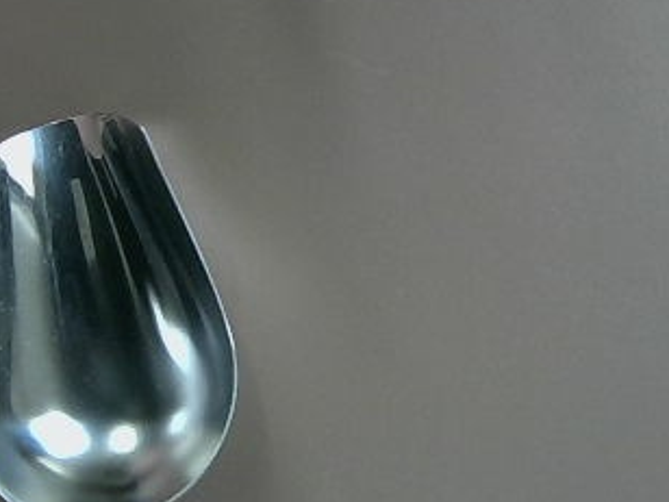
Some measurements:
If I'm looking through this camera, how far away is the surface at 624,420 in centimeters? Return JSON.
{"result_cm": 38.7}
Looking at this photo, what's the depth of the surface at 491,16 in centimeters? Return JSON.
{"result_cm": 37.8}
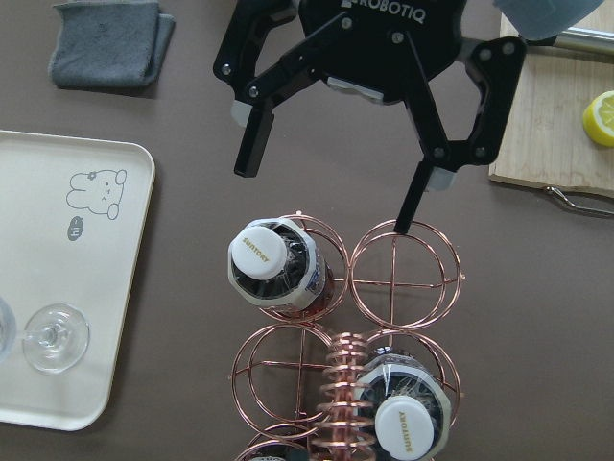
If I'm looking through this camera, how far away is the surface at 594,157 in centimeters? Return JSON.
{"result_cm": 49.4}
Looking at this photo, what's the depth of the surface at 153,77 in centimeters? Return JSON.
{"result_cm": 53.3}
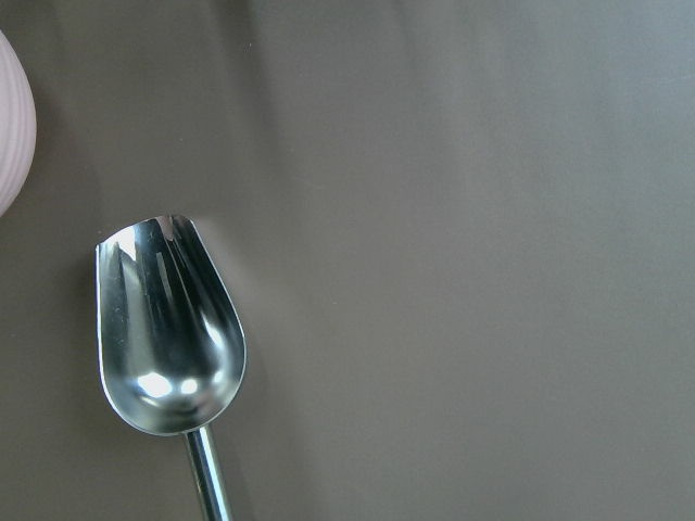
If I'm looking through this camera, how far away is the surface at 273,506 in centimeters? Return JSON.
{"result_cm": 37.1}
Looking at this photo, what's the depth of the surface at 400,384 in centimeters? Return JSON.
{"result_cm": 36.9}
